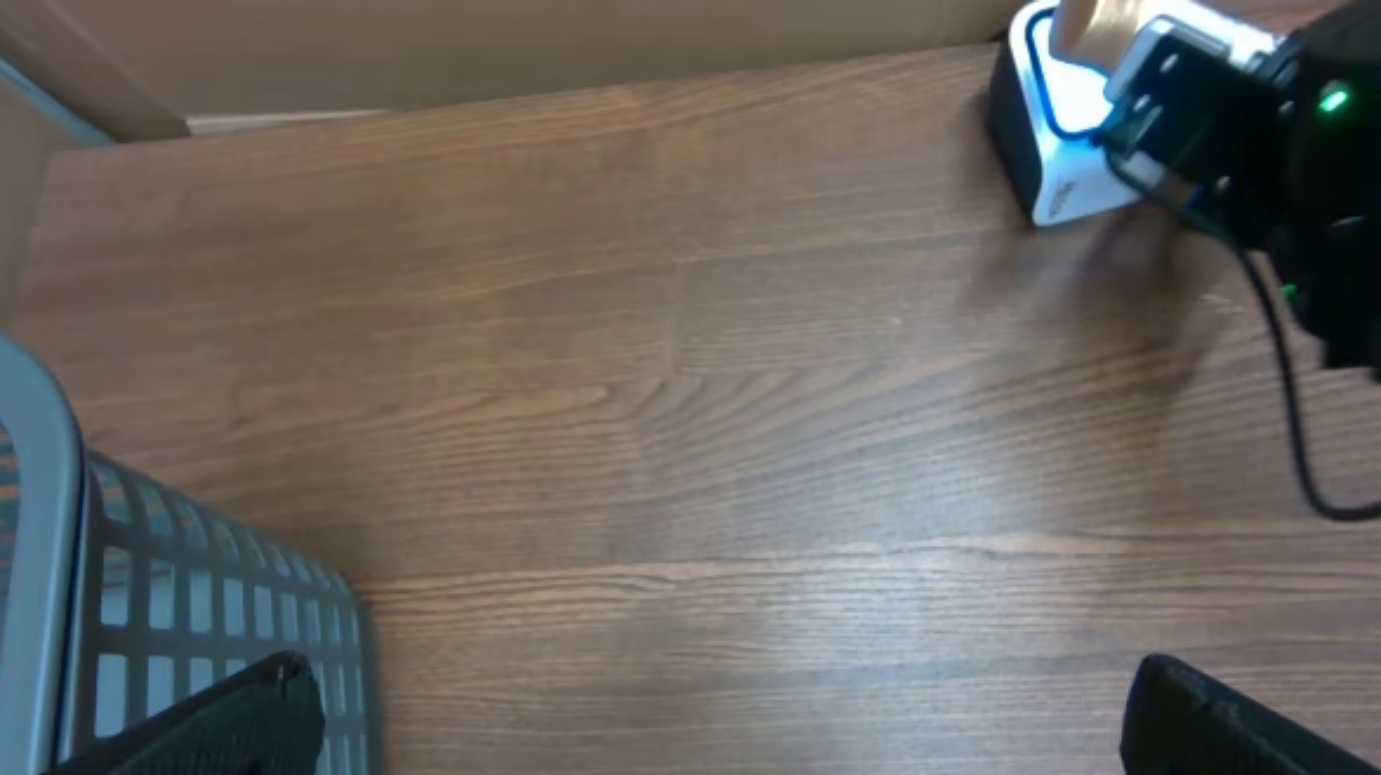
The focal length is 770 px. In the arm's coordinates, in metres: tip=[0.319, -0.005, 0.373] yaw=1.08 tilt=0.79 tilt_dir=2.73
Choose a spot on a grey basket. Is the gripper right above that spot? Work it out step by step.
Grey basket: pixel (128, 597)
Spot straight below the gripper: (756, 691)
Error right in the picture ≈ -0.219 m
Error up in the picture ≈ 0.028 m
Picture right, in the arm's axes = (cos(yaw), sin(yaw)) = (cos(1.08), sin(1.08)) = (0.471, 0.882)
Picture up, in the arm's axes = (-sin(yaw), cos(yaw)) = (-0.882, 0.471)
Move = error right × picture right + error up × picture up = -0.219 × (0.471, 0.882) + 0.028 × (-0.882, 0.471) = (-0.128, -0.180) m
New position = tip + move = (0.319, -0.005) + (-0.128, -0.180) = (0.191, -0.185) m
Distance to move = √((-0.128)² + (-0.180)²) = 0.221 m
Lined up (within 0.02 m)? 0.221 ≥ 0.02, so no
